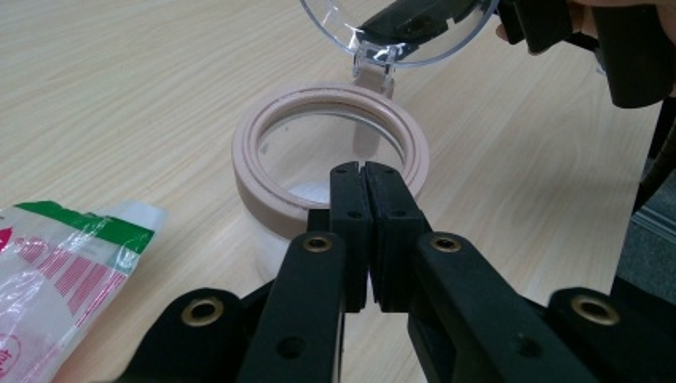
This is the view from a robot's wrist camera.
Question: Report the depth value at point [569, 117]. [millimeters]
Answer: approx. 313 mm

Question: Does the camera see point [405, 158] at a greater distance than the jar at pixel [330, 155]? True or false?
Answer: false

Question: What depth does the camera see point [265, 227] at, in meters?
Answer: approx. 0.121 m

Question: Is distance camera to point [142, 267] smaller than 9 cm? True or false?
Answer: false

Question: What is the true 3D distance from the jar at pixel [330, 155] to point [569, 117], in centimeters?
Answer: approx. 26.6 cm

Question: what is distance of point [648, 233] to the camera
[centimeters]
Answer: approx. 107.4 cm

